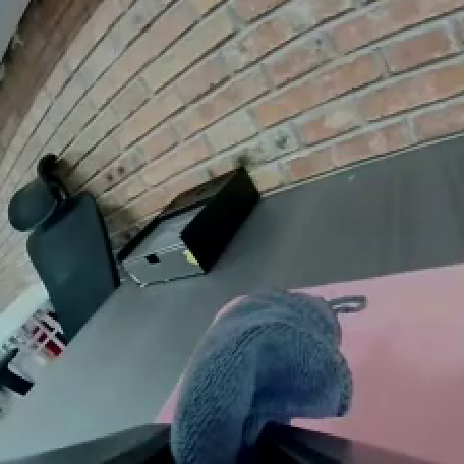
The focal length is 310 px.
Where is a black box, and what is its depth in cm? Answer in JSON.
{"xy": [192, 233], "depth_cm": 48.5}
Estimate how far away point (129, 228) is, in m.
0.943
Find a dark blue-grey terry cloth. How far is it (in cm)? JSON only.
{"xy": [269, 363], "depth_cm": 9.7}
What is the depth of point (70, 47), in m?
0.596
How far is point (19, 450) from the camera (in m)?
0.369
